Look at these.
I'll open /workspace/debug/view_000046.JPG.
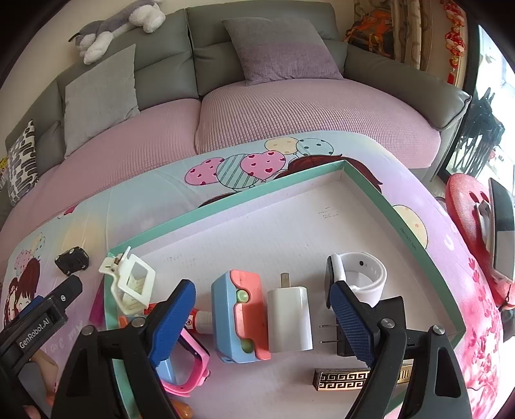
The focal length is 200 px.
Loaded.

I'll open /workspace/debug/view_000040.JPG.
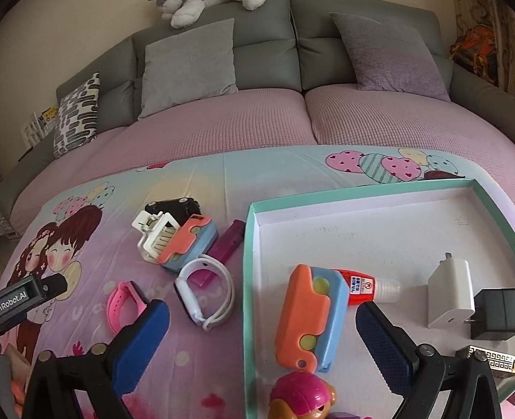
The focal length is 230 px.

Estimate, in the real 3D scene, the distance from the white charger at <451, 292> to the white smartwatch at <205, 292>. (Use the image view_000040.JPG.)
About 19.8 centimeters.
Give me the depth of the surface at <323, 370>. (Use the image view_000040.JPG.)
About 11.0 centimeters.
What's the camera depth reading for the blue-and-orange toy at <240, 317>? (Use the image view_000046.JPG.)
About 12.4 centimeters.
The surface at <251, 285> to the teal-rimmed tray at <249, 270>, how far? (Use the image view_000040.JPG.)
About 1.2 centimeters.
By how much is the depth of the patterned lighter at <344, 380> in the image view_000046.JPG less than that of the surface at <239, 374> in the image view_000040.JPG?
3.2 centimeters.
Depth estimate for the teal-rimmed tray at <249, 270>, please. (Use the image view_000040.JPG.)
About 17.1 centimeters.
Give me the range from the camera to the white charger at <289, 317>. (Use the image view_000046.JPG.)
About 11.0 centimeters.
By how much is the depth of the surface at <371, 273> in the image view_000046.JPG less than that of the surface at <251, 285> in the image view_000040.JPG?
2.2 centimeters.
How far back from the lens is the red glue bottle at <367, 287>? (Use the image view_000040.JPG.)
About 14.0 centimeters.
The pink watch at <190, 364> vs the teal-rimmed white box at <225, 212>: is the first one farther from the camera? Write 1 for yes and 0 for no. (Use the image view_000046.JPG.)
0
